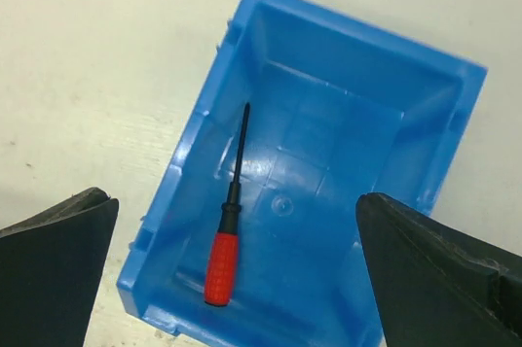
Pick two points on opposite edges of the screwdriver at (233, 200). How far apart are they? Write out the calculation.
Actual size ≈ 16.6 cm
Opposite edges: (216, 305), (249, 104)
Size in pixels = √((249 − 216)² + (305 − 104)²) = 204 px
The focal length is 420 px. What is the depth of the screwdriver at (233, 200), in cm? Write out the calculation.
Distance from the camera = focal length × actual size ÷ size in pixels = 420 × 16.6 ÷ 204 = 34.2 cm
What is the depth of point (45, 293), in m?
0.097
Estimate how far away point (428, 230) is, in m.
0.098
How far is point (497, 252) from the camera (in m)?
0.087
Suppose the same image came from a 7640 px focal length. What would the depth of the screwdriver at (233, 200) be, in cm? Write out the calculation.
Distance from the camera = focal length × actual size ÷ size in pixels = 7640 × 16.6 ÷ 204 = 621.7 cm
